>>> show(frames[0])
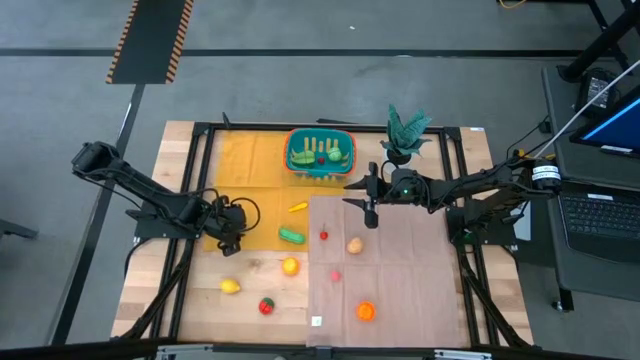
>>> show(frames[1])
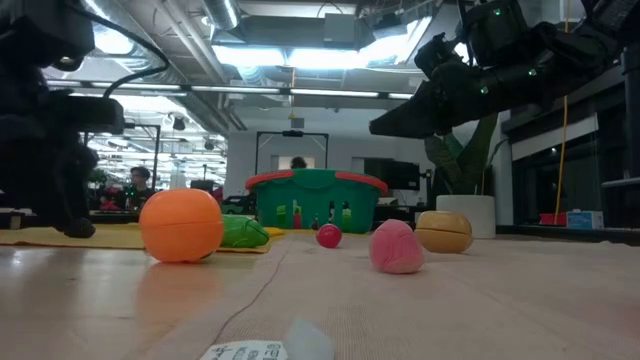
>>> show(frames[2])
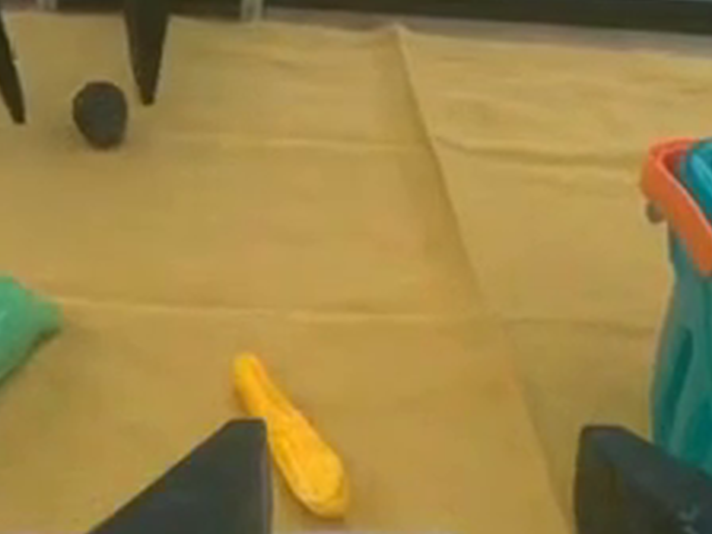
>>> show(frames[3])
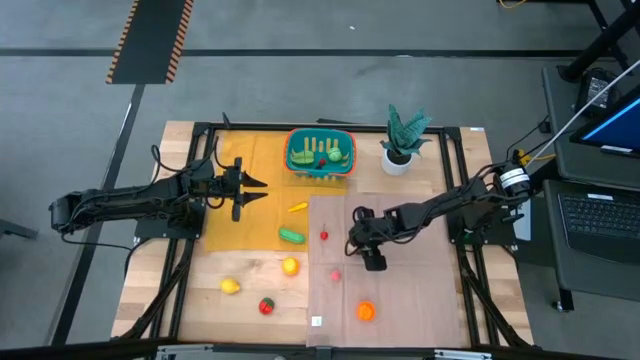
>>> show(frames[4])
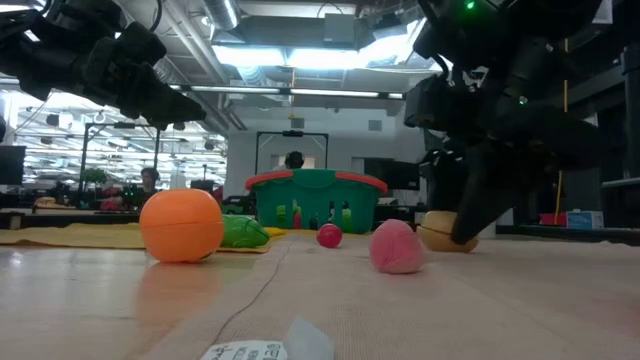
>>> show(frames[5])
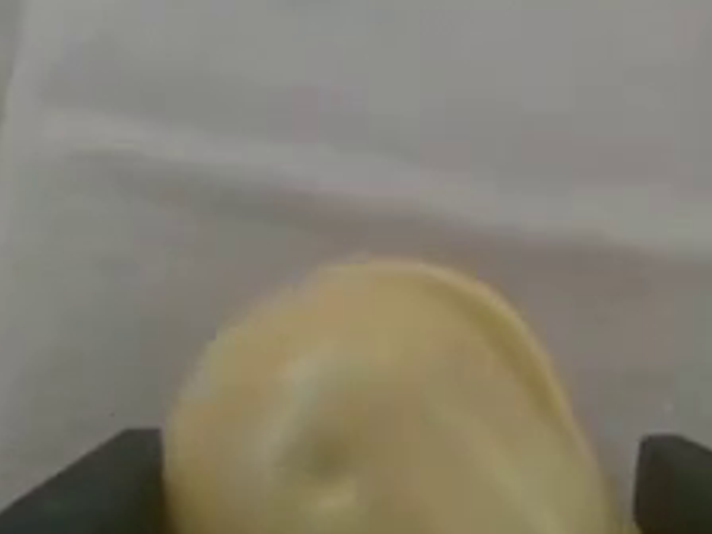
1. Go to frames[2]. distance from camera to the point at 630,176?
About 45.2 cm
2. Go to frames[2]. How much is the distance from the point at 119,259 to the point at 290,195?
About 7.8 cm
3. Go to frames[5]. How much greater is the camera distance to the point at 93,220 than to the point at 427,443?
About 3.4 cm
